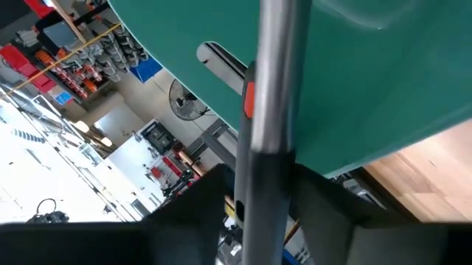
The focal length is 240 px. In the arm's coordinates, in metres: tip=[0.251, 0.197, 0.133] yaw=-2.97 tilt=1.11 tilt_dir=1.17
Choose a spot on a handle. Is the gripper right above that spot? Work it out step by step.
Handle: pixel (262, 183)
Where the gripper would land: (260, 176)
Error right in the picture ≈ 0.004 m
Error up in the picture ≈ 0.011 m (measured in the arm's xy plane; from this camera angle, the point appears below the landing spot)
Picture right, in the arm's axes = (cos(yaw), sin(yaw)) = (cos(-2.97), sin(-2.97)) = (-0.985, -0.171)
Picture up, in the arm's axes = (-sin(yaw), cos(yaw)) = (0.171, -0.985)
Move = error right × picture right + error up × picture up = 0.004 × (-0.985, -0.171) + 0.011 × (0.171, -0.985) = (-0.002, -0.012) m
New position = tip + move = (0.251, 0.197) + (-0.002, -0.012) = (0.249, 0.185) m
Distance to move = √((-0.002)² + (-0.012)²) = 0.012 m
Lined up (within 0.02 m)? 0.012 < 0.02, so yes
